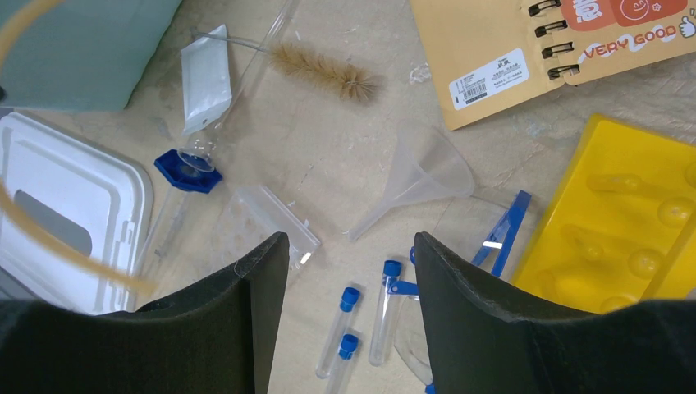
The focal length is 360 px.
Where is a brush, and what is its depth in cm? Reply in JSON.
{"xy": [336, 77], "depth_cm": 28.0}
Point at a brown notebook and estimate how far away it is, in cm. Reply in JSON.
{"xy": [510, 48], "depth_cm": 21.2}
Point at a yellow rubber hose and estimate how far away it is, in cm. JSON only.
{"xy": [37, 233], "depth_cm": 44.0}
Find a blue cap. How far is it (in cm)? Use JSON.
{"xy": [351, 293], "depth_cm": 27.9}
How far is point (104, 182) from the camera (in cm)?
38.8
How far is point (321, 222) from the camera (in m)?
0.297
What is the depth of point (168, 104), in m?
0.360
